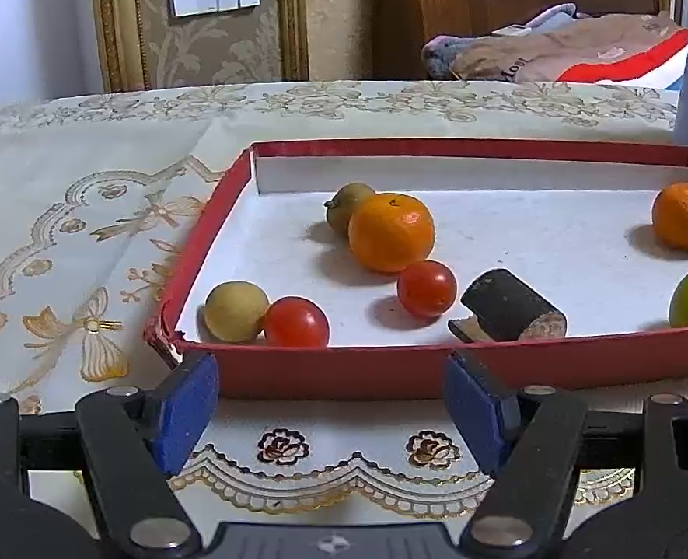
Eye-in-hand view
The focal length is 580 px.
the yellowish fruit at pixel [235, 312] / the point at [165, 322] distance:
34 mm
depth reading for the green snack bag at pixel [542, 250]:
not in view
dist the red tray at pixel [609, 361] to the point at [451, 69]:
1021 mm
